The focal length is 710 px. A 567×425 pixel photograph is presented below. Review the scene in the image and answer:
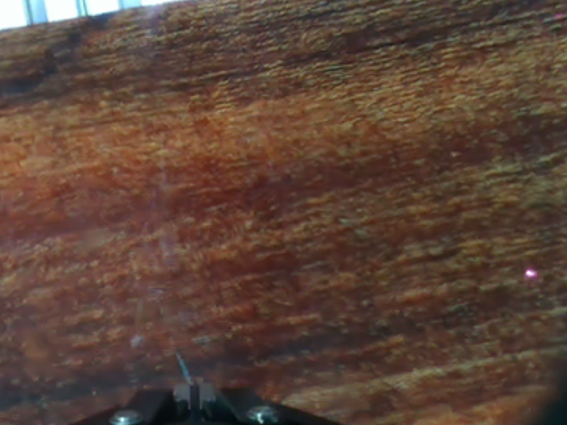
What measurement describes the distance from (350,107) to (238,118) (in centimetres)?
4.8

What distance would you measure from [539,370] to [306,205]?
4.99 inches

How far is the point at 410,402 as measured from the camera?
12.69 inches

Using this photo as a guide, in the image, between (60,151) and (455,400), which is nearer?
(60,151)

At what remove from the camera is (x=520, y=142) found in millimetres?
321

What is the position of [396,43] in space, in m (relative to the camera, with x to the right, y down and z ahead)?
(0.048, -0.073, 0.311)

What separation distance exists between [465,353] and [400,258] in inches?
1.99

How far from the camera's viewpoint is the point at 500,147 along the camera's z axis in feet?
1.050

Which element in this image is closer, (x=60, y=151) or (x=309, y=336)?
(x=60, y=151)

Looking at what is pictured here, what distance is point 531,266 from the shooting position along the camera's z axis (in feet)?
1.069

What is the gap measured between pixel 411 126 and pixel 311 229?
6.2 centimetres

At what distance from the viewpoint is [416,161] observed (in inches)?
12.44

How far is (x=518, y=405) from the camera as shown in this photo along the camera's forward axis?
1.081 ft

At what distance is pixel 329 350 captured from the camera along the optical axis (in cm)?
31.6

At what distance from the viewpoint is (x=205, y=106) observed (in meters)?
0.301

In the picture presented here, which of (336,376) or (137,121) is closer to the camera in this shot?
(137,121)

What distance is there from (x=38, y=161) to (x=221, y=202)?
0.080 m

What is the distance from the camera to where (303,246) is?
311 mm

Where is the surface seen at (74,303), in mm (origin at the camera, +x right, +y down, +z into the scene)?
(-89, 39, 299)

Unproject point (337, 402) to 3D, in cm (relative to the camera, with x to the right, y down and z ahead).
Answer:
(2.3, 8.3, 31.8)

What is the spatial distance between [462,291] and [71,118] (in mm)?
185
